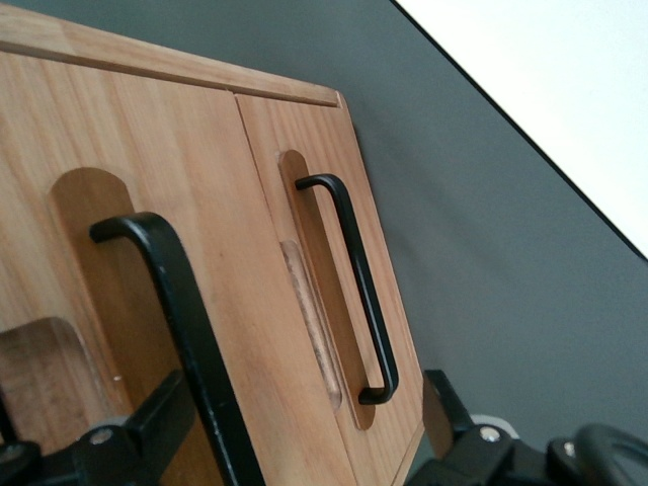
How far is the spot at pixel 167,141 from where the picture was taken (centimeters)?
Looks like 18.3 centimeters.

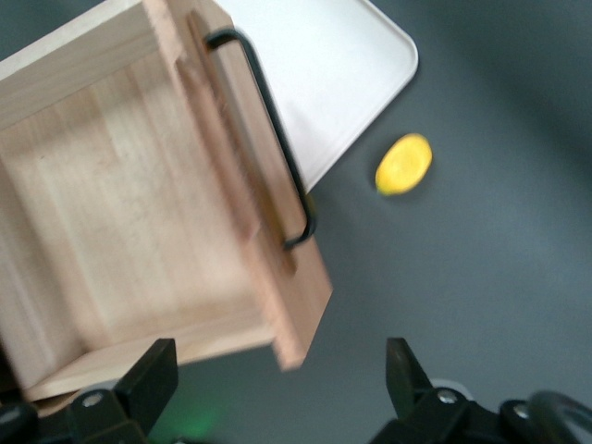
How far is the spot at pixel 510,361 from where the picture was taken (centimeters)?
Looks like 50.0 centimeters.

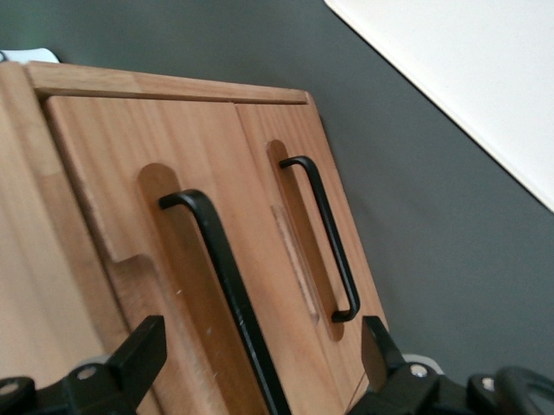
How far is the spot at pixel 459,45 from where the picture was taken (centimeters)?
Looks like 32.6 centimeters.

